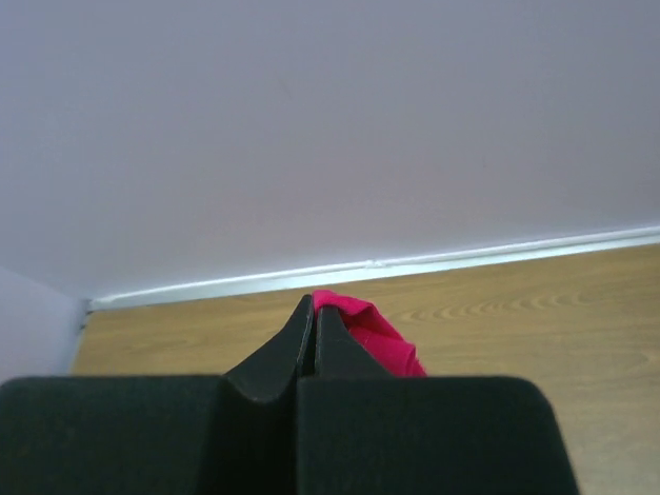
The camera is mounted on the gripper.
farther object (the surface at <221, 81> | the surface at <639, 189>) ... the surface at <639, 189>
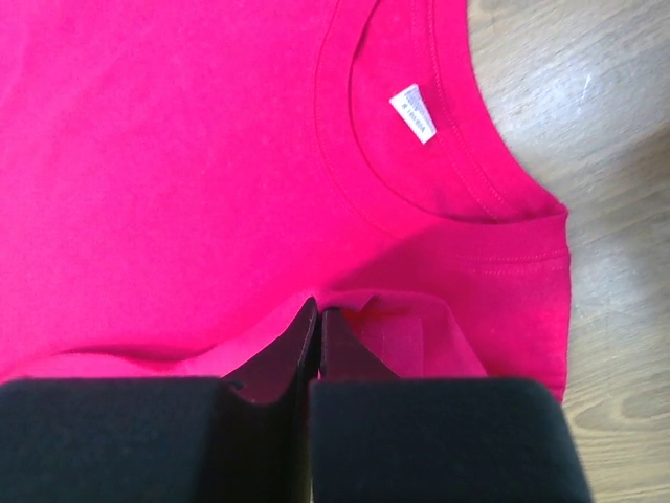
farther object (the surface at <582, 189> | the surface at <245, 198>) ... the surface at <245, 198>
